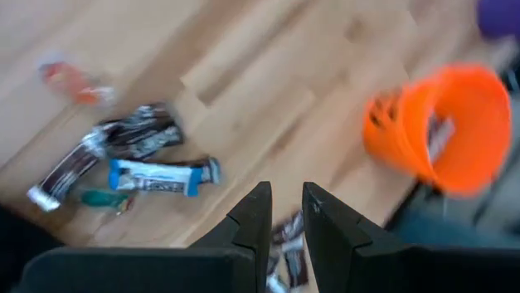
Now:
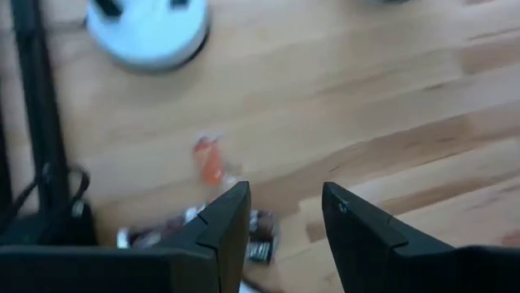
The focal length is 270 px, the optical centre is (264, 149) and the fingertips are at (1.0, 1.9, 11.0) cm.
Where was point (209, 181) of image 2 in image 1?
[83, 100]
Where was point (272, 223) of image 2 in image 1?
[167, 109]
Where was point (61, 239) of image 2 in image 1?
out of view
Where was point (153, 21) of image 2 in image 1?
out of view
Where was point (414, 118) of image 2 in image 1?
out of view
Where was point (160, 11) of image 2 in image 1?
out of view
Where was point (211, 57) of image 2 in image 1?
out of view
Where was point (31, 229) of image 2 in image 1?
out of view
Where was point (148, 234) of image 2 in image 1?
[61, 177]
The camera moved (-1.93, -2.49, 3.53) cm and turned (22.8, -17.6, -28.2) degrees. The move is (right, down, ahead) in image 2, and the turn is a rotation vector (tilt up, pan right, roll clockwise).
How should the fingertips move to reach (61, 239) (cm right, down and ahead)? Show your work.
Match in image 1: out of view, so can't triangulate
Depth ≈ 23.9 cm
Right of the camera ≈ -18.3 cm
Down from the camera ≈ 8.1 cm
Offset = (right, down, depth) - fingertips = (-18.3, 8.1, 23.9) - (1.0, 1.9, 11.0) = (-19.3, 6.2, 12.9) cm
Would closing now pinch that exact spot? no
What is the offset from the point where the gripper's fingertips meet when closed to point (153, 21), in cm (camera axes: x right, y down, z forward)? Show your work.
Match in image 1: out of view, so can't triangulate
Depth ≈ 28.0 cm
Right of the camera ≈ -11.7 cm
Down from the camera ≈ -13.3 cm
Offset = (right, down, depth) - fingertips = (-11.7, -13.3, 28.0) - (1.0, 1.9, 11.0) = (-12.7, -15.2, 17.0) cm
Would closing now pinch that exact spot? no
